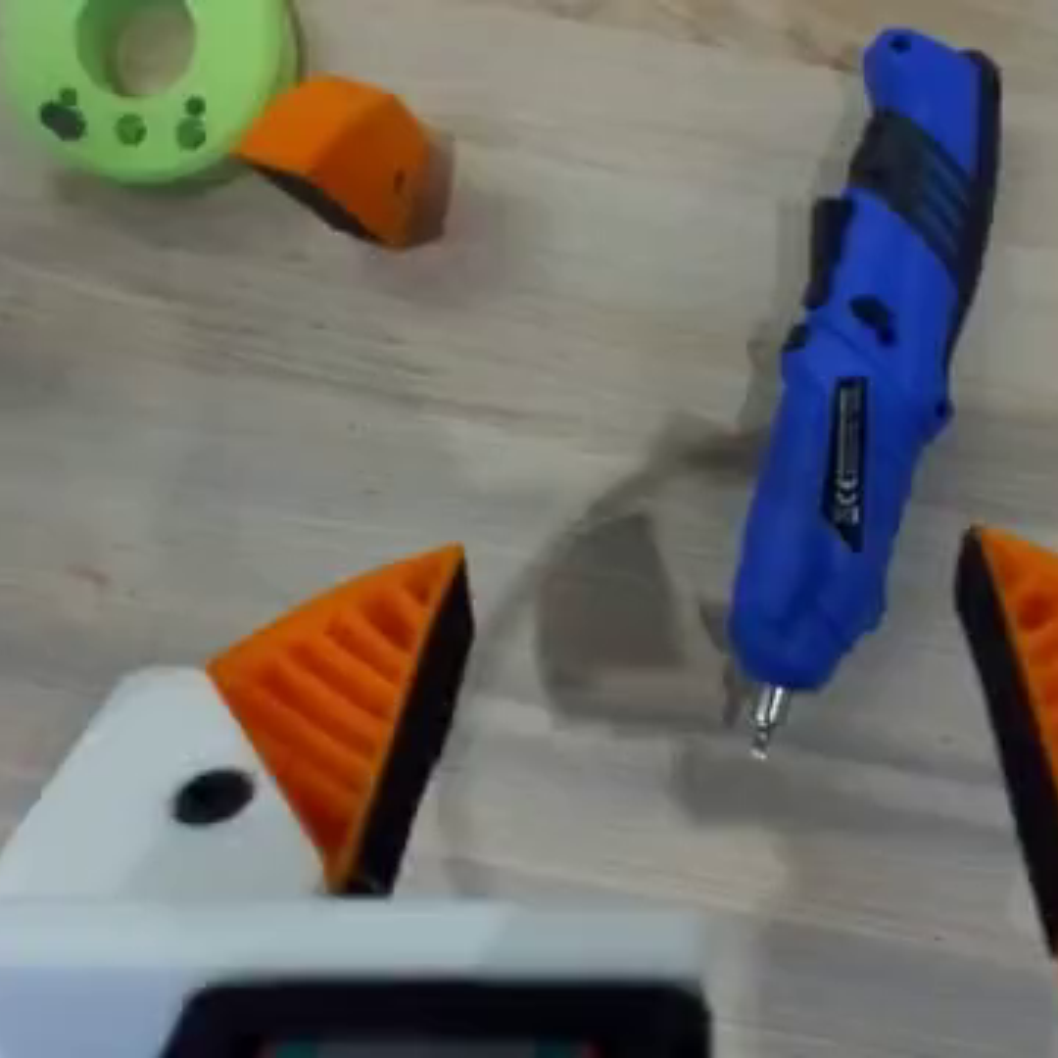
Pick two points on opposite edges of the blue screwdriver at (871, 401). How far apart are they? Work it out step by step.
Physical span ≈ 5.3 cm
Opposite edges: (784, 383), (948, 417)
Span in pixels = √((948 − 784)² + (417 − 383)²) = 167 px
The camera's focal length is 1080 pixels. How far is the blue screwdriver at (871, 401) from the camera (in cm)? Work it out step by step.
Distance = focal length × physical span / span in pixels = 1080 × 5.3 / 167 = 34.3 cm
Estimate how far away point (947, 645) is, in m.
0.361
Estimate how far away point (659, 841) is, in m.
0.364
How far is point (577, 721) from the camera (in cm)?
36.3
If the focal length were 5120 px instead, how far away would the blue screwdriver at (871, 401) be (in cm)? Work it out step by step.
Distance = focal length × physical span / span in pixels = 5120 × 5.3 / 167 = 162.5 cm
